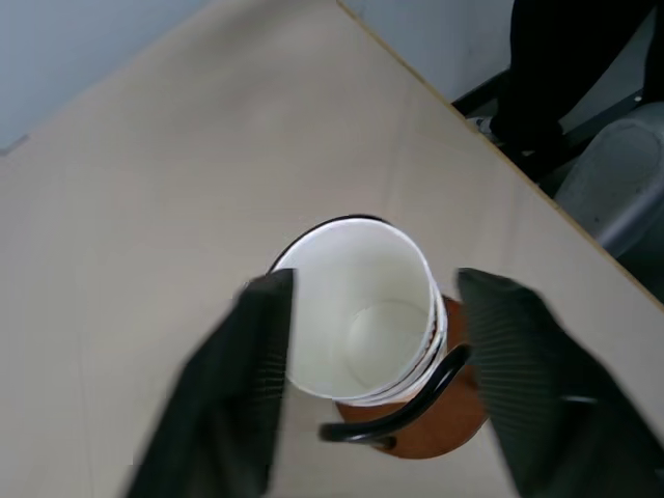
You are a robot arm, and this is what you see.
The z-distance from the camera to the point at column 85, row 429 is 0.337m.
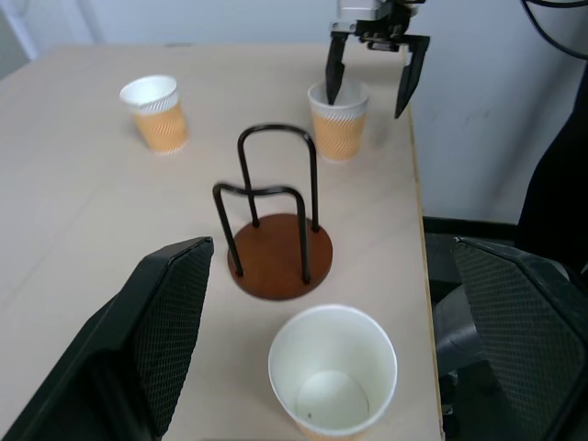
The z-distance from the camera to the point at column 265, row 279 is 0.337m.
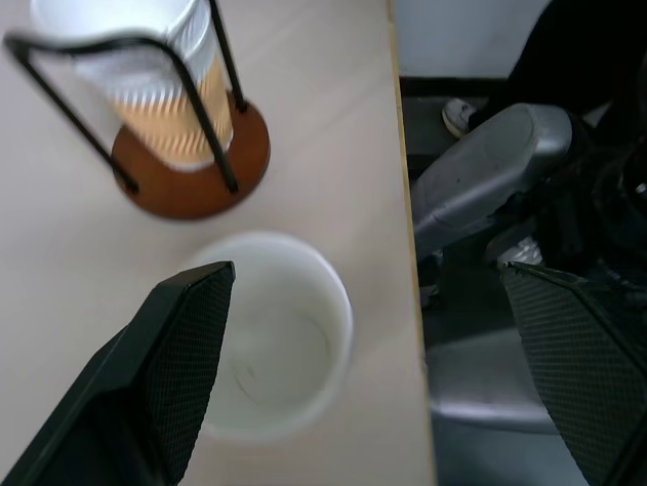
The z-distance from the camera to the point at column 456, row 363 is 0.391m.
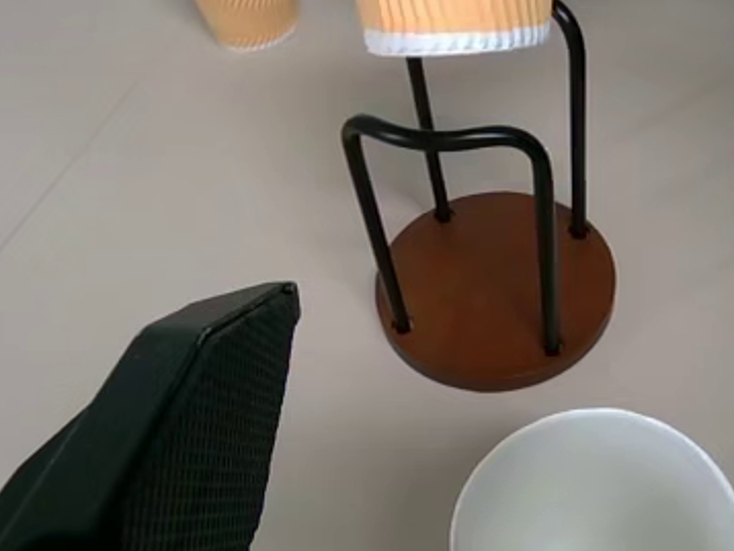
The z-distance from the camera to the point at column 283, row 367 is 0.101m.
